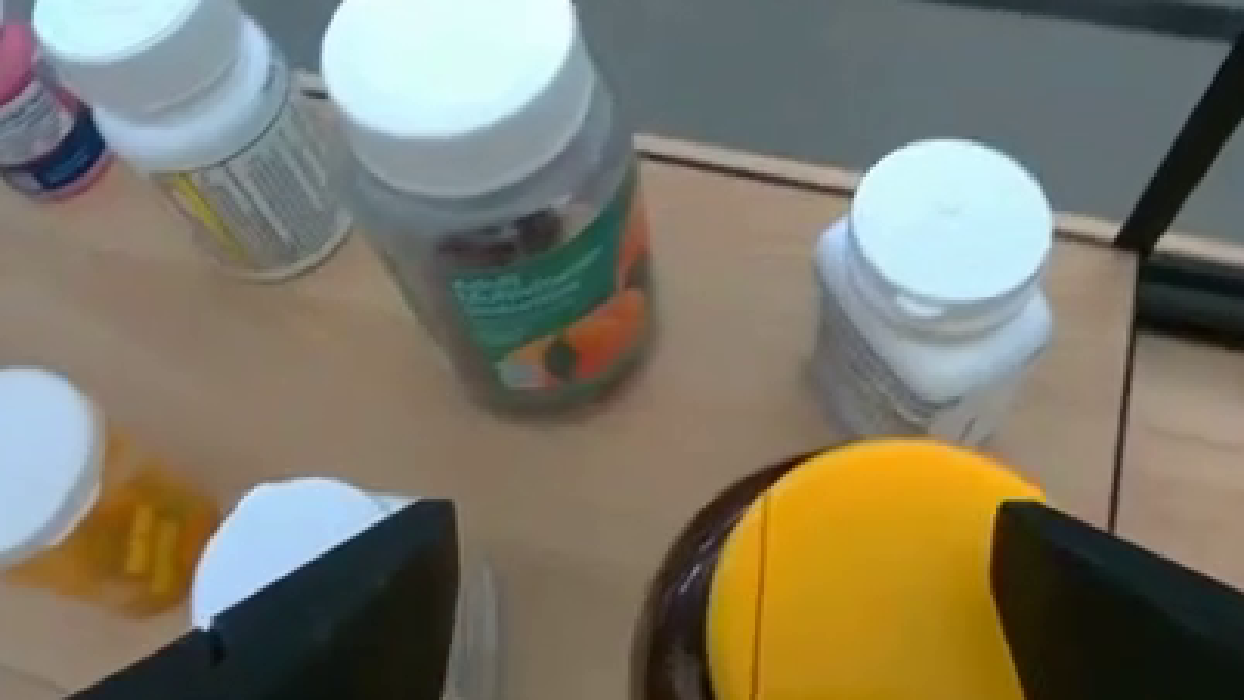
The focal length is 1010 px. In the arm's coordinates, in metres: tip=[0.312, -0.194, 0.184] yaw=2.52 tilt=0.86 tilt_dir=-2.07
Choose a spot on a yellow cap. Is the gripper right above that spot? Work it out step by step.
Yellow cap: at (868, 689)
Spot straight below the gripper: (742, 562)
Gap right in the picture ≈ 0.014 m
Gap up in the picture ≈ -0.014 m
Picture right, in the arm's axes = (cos(yaw), sin(yaw)) = (cos(2.52), sin(2.52)) = (-0.813, 0.582)
Picture up, in the arm's axes = (-sin(yaw), cos(yaw)) = (-0.582, -0.813)
Move = gap right × picture right + gap up × picture up = 0.014 × (-0.813, 0.582) + (-0.014) × (-0.582, -0.813) = (-0.003, 0.020) m
New position = tip + move = (0.312, -0.194) + (-0.003, 0.020) = (0.309, -0.174) m
Distance to move = √((-0.003)² + 0.020²) = 0.02022 m
Lined up (within 0.02 m)? 0.02022 ≥ 0.02, so no
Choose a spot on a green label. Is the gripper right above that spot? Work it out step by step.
Green label: at (558, 311)
Spot straight below the gripper: (742, 562)
Gap right in the picture ≈ -0.041 m
Gap up in the picture ≈ 0.084 m
Picture right, in the arm's axes = (cos(yaw), sin(yaw)) = (cos(2.52), sin(2.52)) = (-0.813, 0.582)
Picture up, in the arm's axes = (-sin(yaw), cos(yaw)) = (-0.582, -0.813)
Move = gap right × picture right + gap up × picture up = -0.041 × (-0.813, 0.582) + 0.084 × (-0.582, -0.813) = (-0.016, -0.092) m
New position = tip + move = (0.312, -0.194) + (-0.016, -0.092) = (0.296, -0.286) m
Distance to move = √((-0.016)² + (-0.092)²) = 0.093 m
Lined up (within 0.02 m)? 0.093 ≥ 0.02, so no
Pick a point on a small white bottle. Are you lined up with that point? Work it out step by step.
Small white bottle: at (150, 38)
Spot straight below the gripper: (742, 562)
Gap right in the picture ≈ -0.133 m
Gap up in the picture ≈ 0.142 m
Picture right, in the arm's axes = (cos(yaw), sin(yaw)) = (cos(2.52), sin(2.52)) = (-0.813, 0.582)
Picture up, in the arm's axes = (-sin(yaw), cos(yaw)) = (-0.582, -0.813)
Move = gap right × picture right + gap up × picture up = -0.133 × (-0.813, 0.582) + 0.142 × (-0.582, -0.813) = (0.025, -0.193) m
New position = tip + move = (0.312, -0.194) + (0.025, -0.193) = (0.337, -0.387) m
Distance to move = √(0.025² + (-0.193)²) = 0.195 m
Lined up (within 0.02 m)? 0.195 ≥ 0.02, so no
